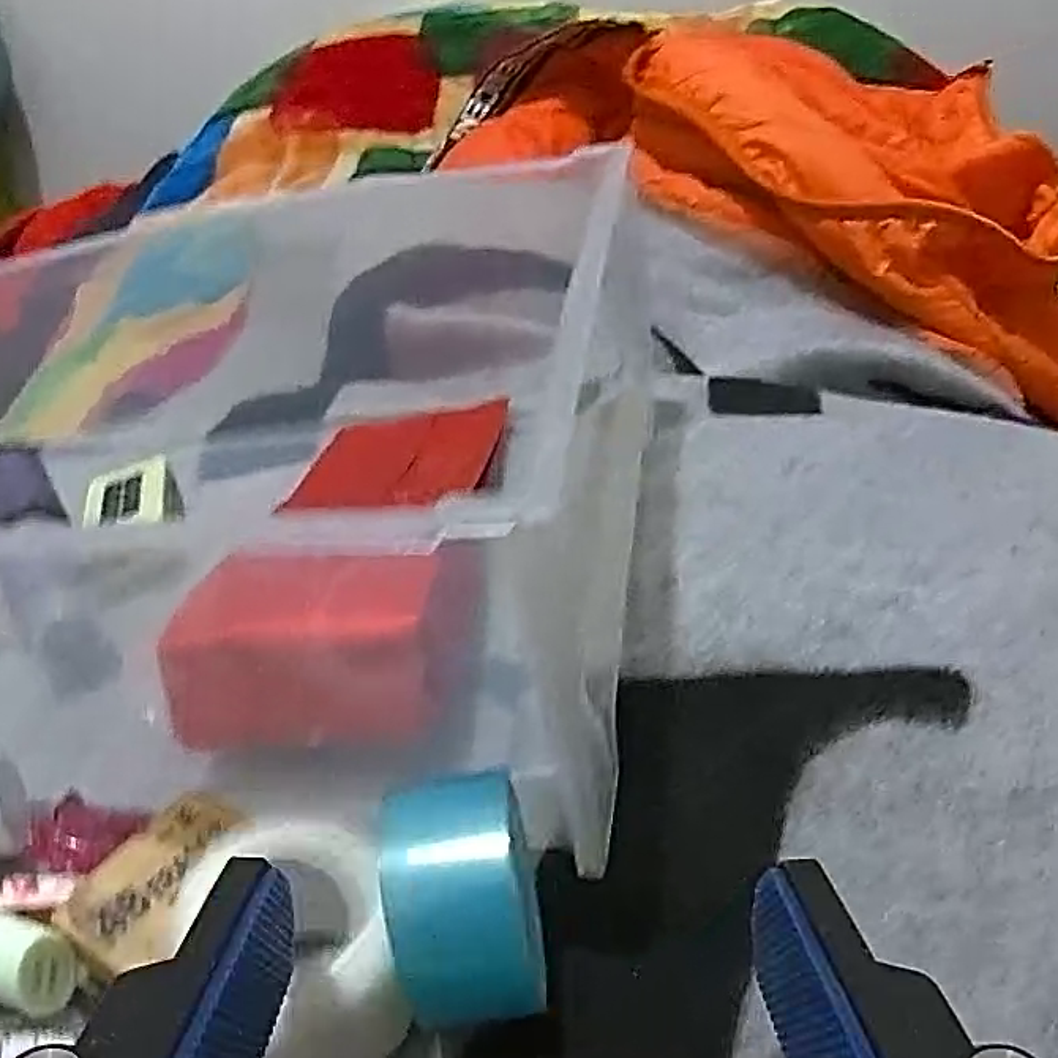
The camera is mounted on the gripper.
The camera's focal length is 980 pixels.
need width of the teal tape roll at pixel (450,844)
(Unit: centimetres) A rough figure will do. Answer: 2 centimetres.
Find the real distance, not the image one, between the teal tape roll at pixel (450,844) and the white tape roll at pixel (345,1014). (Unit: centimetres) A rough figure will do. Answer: 3 centimetres.
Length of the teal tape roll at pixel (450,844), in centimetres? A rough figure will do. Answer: 4 centimetres.
